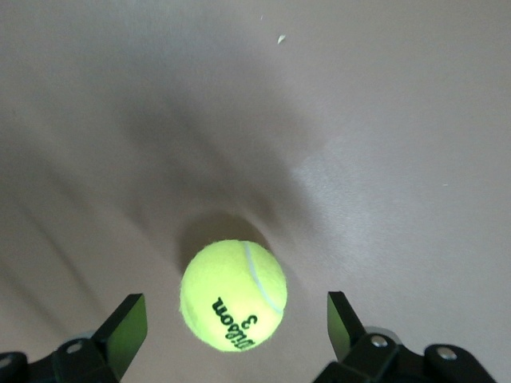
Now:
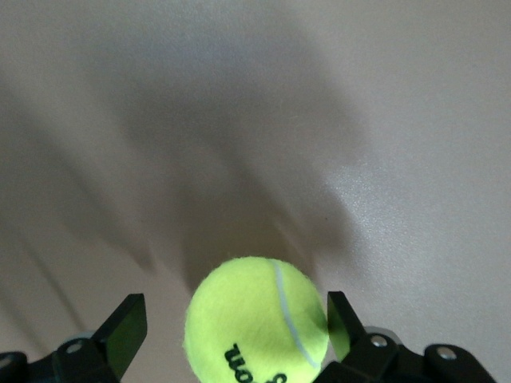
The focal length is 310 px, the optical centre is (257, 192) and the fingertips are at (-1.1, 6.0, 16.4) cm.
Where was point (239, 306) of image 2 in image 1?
[220, 272]
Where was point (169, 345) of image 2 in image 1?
[171, 327]
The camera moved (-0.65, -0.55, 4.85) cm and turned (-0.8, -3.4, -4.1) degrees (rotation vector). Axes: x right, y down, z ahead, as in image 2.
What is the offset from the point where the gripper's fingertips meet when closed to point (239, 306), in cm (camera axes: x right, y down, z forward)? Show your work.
In image 1: (220, 272)
Lens distortion: small
Without the rotation = (220, 272) rotated by (0.8, 3.4, 4.1) degrees = (233, 265)
Disparity in y = 265 − 306 = -41 px
Pixels from centre = 265 − 192 = 73 px
Depth = (focal length × move down − pixels from centre × move ahead) ÷ disparity = (310 × (-0.55) − 73 × 4.85) ÷ (-41) = (-170.5 − 354.05) ÷ (-41) = -524.55 ÷ (-41) = 12.8 cm
Right of the camera = (x − centre x) × depth ÷ focal length = (239 − 257) × 12.8 ÷ 310 = -0.7 cm
Down from the camera = (y − centre y) × depth ÷ focal length = (306 − 192) × 12.8 ÷ 310 = 4.7 cm
Offset = (right, down, depth) − fingertips = (-0.7, 4.7, 12.8) − (-1.1, 6.0, 16.4) = (0.4, -1.3, -3.6) cm
Between the fingers? maybe
